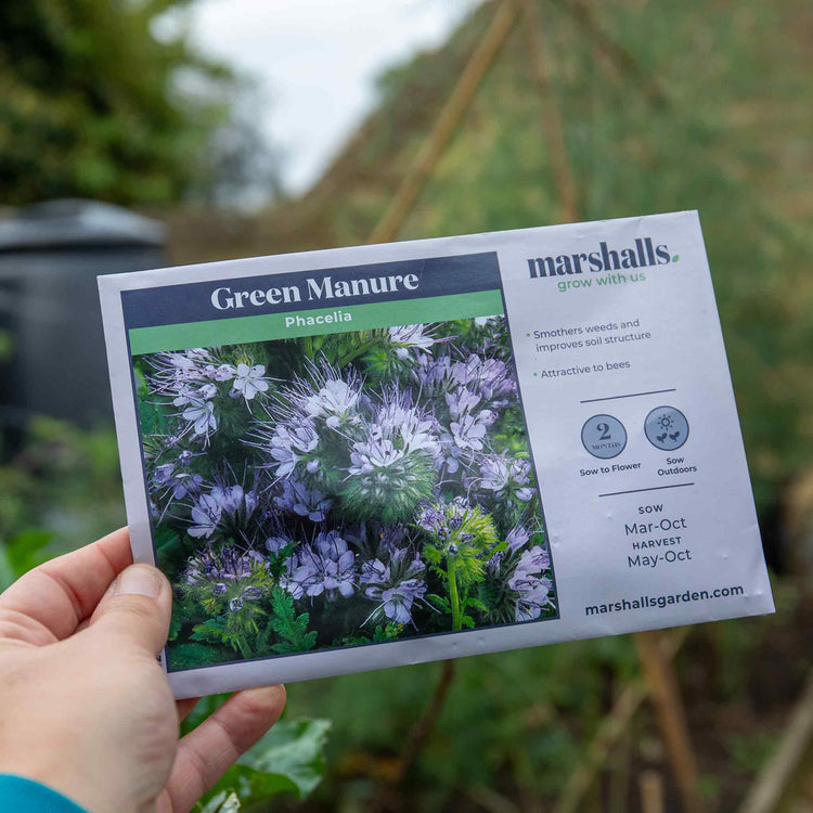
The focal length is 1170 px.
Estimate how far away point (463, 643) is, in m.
0.306
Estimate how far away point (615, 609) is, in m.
0.309
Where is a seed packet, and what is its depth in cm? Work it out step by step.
Pixel: (429, 451)
Endpoints: (126, 467), (738, 429)
Size in pixels = √((738 - 126)² + (467 - 429)²) = 613 px
True size ≈ 16.2 cm
Depth = focal length × true size / size in pixels = 1170 × 16.2 / 613 = 30.9 cm
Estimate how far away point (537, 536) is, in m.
0.309
